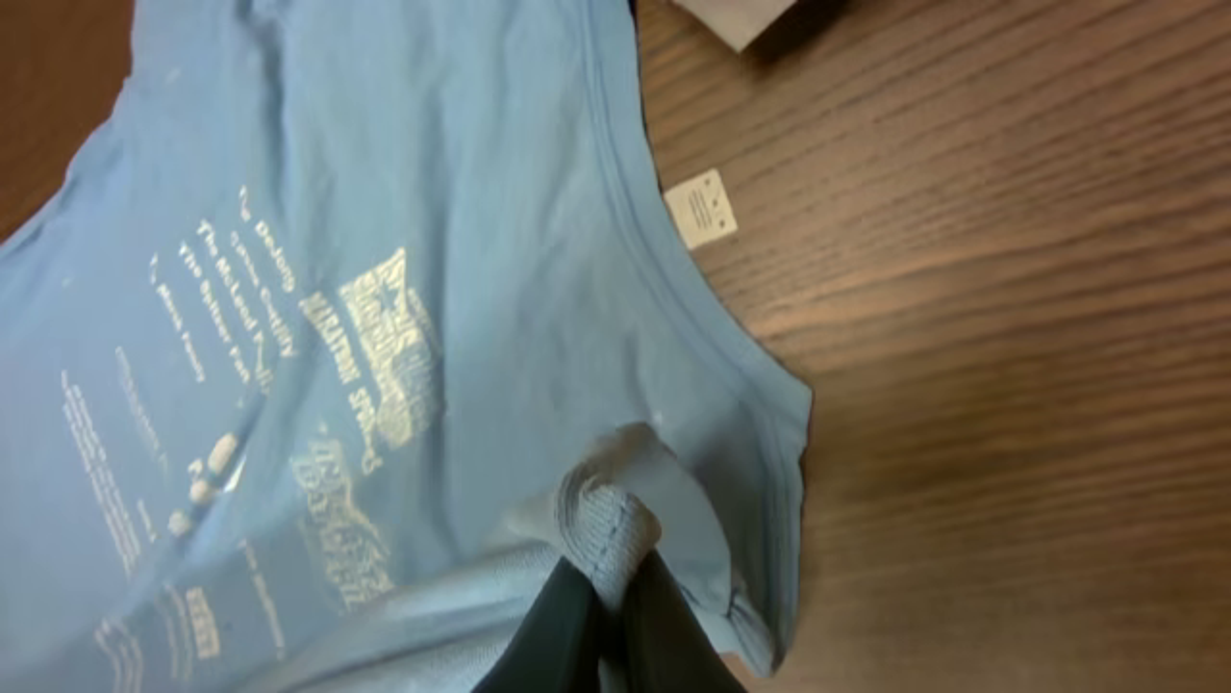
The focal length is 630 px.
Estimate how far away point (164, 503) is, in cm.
38.5
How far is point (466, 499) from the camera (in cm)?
29.7
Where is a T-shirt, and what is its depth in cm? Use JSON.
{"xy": [356, 295], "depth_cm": 31.8}
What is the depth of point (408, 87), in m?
0.30
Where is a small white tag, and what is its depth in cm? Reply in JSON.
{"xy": [699, 203], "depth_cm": 24.9}
